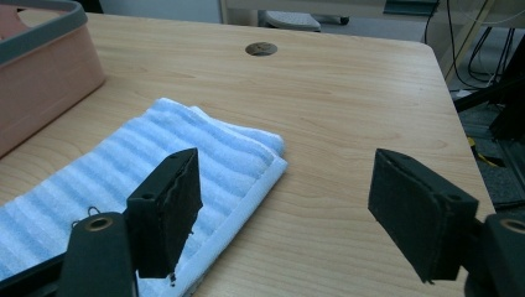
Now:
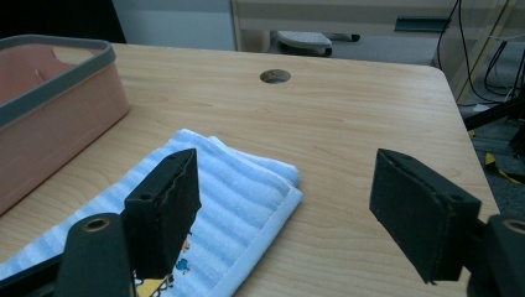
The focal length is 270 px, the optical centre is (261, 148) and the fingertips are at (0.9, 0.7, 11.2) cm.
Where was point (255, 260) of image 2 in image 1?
[236, 229]
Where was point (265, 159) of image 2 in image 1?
[249, 128]
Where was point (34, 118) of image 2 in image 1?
out of view
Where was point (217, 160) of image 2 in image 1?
[198, 129]
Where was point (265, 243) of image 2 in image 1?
[247, 212]
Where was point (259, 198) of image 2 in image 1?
[242, 167]
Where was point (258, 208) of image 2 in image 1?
[240, 177]
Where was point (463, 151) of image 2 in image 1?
[450, 123]
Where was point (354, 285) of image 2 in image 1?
[339, 253]
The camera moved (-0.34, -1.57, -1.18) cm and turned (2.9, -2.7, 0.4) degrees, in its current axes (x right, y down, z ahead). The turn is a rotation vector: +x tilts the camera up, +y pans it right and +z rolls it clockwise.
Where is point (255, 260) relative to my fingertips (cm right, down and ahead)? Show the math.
Same point in image 1: (236, 229)
Lens distortion: small
With the camera's turn undone = (236, 229) rotated by (-2.9, 2.7, -0.4) degrees = (249, 244)
Parallax in y = 244 − 260 = -16 px
Pixels from centre = 244 − 148 = 96 px
Depth = (focal length × move down − pixels from centre × move ahead) ÷ parallax = (270 × (-1.57) − 96 × (-1.18)) ÷ (-16) = (-423.9 − (-113.28)) ÷ (-16) = -310.62 ÷ (-16) = 19.4 cm
Right of the camera = (x − centre x) × depth ÷ focal length = (255 − 261) × 19.4 ÷ 270 = -0.4 cm
Down from the camera = (y − centre y) × depth ÷ focal length = (260 − 148) × 19.4 ÷ 270 = 8.0 cm
Offset = (right, down, depth) − fingertips = (-0.4, 8.0, 19.4) − (0.9, 0.7, 11.2) = (-1.3, 7.3, 8.2) cm
Between the fingers? no
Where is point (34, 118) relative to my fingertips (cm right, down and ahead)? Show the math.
Same point in image 1: out of view, so can't triangulate
Estimated depth ≈ 25.1 cm
Right of the camera ≈ -21.4 cm
Down from the camera ≈ -2.8 cm
Offset = (right, down, depth) − fingertips = (-21.4, -2.8, 25.1) − (0.9, 0.7, 11.2) = (-22.3, -3.5, 13.9) cm
Between the fingers? no
